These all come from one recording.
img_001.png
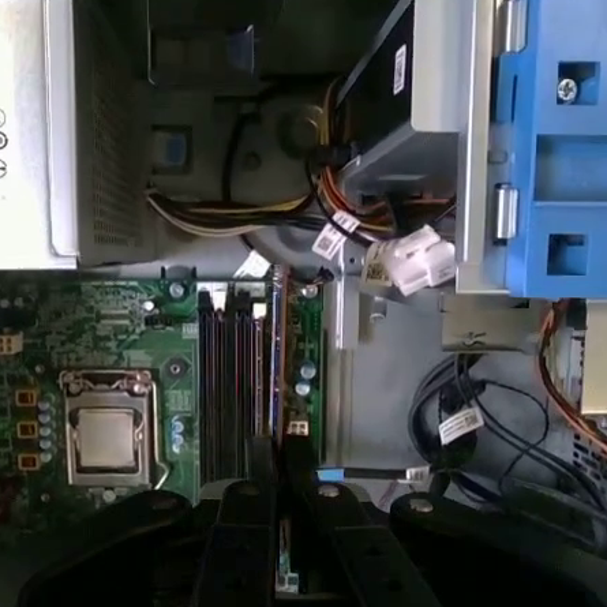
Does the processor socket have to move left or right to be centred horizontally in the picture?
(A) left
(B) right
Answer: (B)
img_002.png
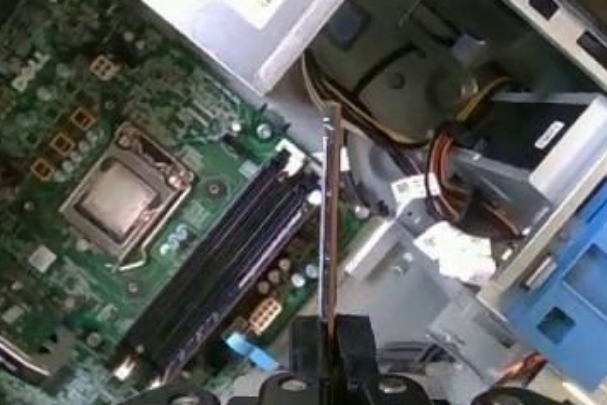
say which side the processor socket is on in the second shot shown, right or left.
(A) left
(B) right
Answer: (A)
